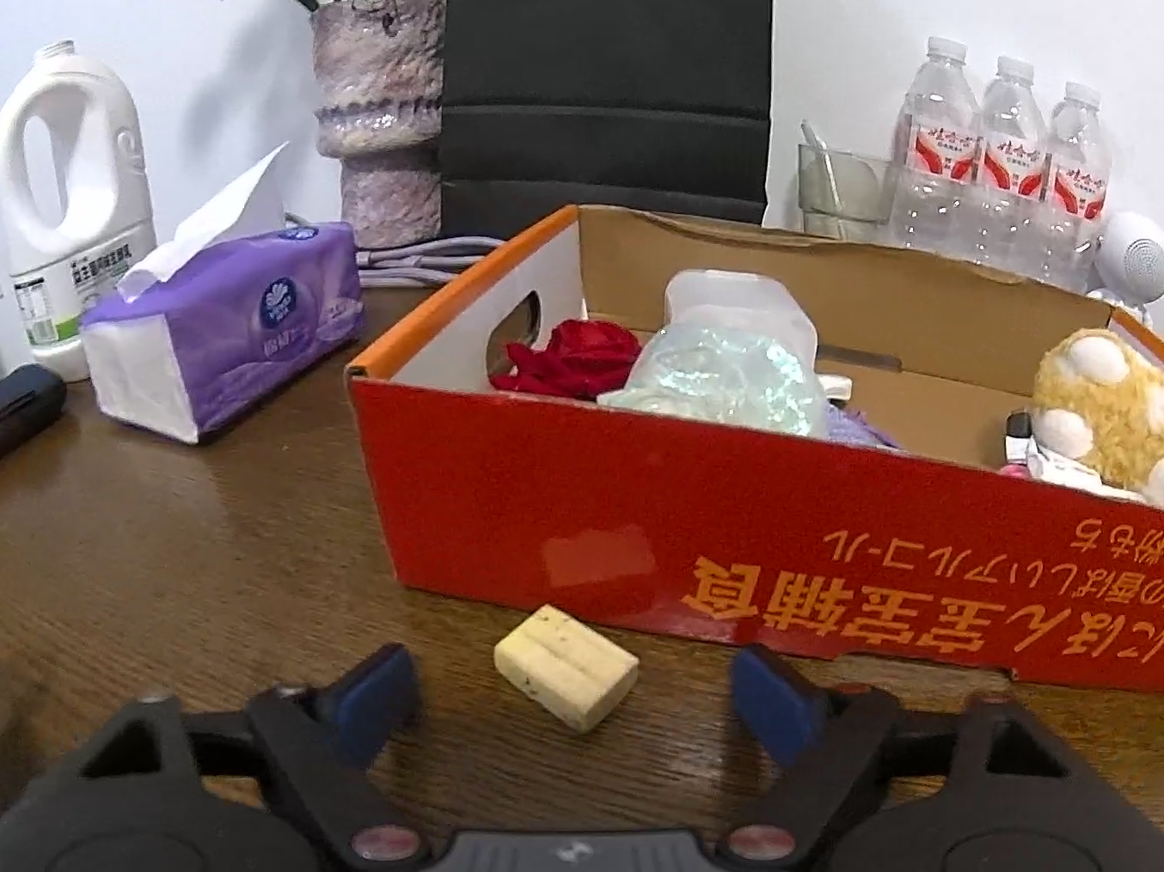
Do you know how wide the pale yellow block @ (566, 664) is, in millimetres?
Approximately 23 millimetres.
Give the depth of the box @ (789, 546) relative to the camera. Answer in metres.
The camera is 0.139 metres from the box @ (789, 546).
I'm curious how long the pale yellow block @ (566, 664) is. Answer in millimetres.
33 millimetres, roughly.
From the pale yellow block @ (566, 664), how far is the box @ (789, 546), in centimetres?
Straight line: 5.9 centimetres.
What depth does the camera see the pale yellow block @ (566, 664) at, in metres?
Approximately 0.150 metres.
